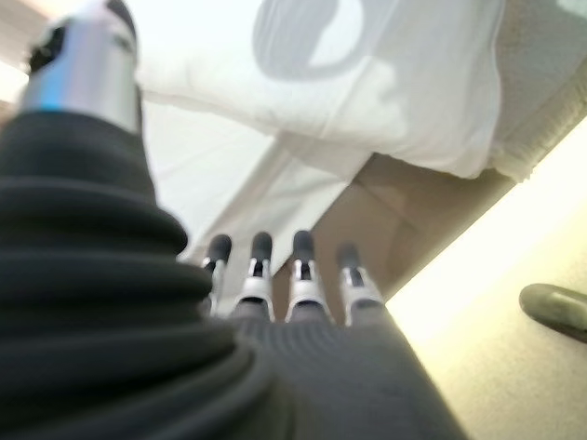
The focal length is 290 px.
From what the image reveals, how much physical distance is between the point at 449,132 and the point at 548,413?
44.0 centimetres

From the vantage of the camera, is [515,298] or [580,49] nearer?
[580,49]

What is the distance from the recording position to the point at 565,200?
52.9cm

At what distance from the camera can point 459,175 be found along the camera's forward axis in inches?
15.57

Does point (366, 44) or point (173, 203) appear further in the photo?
point (173, 203)

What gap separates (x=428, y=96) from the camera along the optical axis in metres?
0.33

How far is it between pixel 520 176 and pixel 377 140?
236mm

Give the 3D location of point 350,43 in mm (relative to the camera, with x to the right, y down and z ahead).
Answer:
(63, -199, 328)

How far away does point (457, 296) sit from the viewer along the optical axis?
1.901 feet

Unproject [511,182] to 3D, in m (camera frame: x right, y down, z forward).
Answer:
(0.309, -0.055, 0.451)

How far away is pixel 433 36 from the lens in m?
0.32

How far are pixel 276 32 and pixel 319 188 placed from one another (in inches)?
9.80

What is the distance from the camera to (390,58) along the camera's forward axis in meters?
0.32

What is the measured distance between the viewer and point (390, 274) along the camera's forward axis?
478 mm

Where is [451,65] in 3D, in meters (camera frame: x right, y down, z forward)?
(0.167, -0.166, 0.323)

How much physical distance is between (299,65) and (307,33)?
38mm

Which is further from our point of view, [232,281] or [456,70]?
[232,281]

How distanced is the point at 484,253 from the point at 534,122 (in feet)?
0.83

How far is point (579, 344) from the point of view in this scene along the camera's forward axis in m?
0.47

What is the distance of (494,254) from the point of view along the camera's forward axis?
1.850ft

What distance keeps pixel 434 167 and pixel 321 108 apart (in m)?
0.16
